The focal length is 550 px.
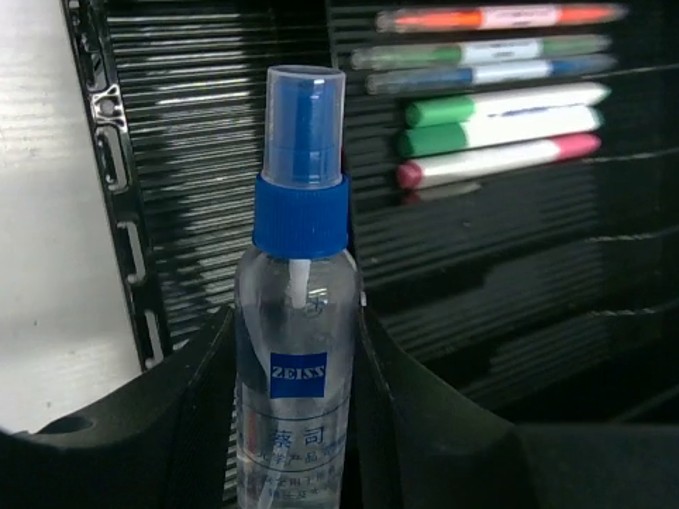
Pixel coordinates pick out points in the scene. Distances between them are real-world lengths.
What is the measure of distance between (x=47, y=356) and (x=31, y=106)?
0.087 m

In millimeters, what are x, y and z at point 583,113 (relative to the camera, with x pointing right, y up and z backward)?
(127, 73, -288)

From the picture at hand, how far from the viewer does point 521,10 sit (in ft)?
0.851

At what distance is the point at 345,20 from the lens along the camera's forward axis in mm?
223

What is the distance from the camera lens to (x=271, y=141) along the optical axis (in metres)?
0.119

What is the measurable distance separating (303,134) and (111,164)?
0.066 m

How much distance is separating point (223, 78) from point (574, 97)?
0.594 ft

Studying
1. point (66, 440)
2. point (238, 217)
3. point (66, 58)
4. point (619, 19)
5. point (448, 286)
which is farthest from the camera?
point (619, 19)

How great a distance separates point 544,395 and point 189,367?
26.3 centimetres

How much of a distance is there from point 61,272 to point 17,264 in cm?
1.4

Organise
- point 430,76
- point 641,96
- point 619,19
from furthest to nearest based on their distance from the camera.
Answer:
point 641,96, point 619,19, point 430,76

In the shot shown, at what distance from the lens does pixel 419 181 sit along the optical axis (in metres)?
0.244

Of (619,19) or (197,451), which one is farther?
(619,19)

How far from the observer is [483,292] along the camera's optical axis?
0.927 feet

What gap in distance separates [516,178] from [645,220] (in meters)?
0.107

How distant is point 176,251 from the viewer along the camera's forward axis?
0.672 ft

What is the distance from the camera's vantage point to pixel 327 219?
0.122 m

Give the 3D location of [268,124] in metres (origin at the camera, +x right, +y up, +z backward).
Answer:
(-0.015, 0.028, -0.118)

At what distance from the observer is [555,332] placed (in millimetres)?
312

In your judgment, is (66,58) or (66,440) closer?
(66,440)

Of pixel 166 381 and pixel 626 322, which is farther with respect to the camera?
pixel 626 322

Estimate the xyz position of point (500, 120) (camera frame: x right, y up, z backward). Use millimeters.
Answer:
(77, 64, -263)

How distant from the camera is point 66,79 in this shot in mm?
185
